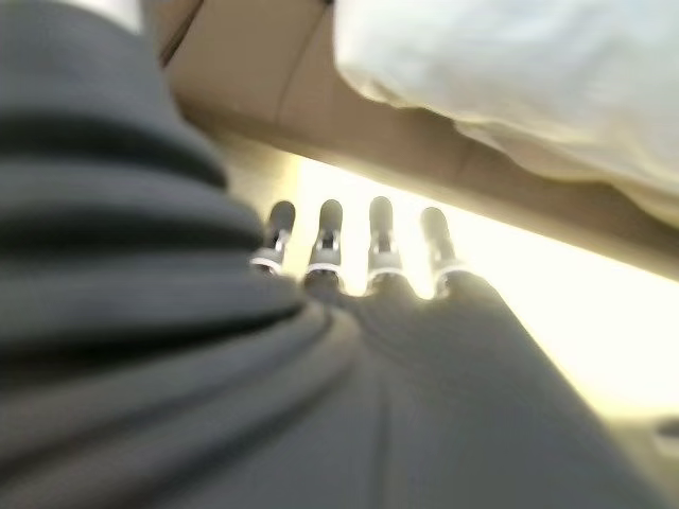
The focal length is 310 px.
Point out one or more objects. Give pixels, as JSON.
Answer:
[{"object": "white sheet", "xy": [509, 63]}]

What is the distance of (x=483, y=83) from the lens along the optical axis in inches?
6.84
